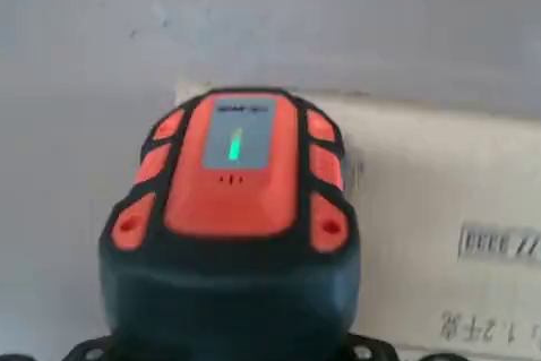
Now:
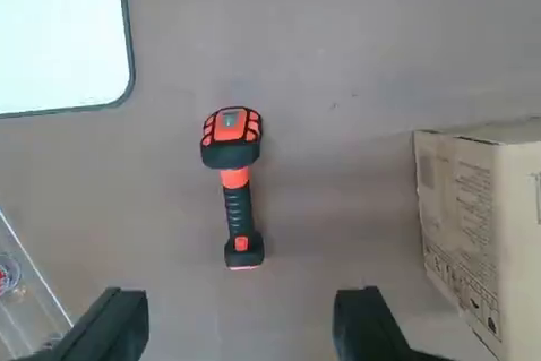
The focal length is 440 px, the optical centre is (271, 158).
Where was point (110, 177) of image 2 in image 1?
out of view
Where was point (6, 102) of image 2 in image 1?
out of view
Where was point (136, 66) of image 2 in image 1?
out of view
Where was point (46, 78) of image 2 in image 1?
out of view
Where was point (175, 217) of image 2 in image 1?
out of view
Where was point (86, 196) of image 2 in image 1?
out of view
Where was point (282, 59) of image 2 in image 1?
out of view
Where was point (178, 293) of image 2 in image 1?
out of view
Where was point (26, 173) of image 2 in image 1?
out of view
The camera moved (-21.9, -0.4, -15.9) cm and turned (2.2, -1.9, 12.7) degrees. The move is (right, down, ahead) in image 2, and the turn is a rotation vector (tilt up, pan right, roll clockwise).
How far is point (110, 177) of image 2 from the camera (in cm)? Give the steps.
Match in image 1: out of view, so can't triangulate
Depth by eye ≈ 59.3 cm
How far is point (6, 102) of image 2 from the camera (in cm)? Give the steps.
Match in image 1: out of view, so can't triangulate
Depth by eye ≈ 58.1 cm
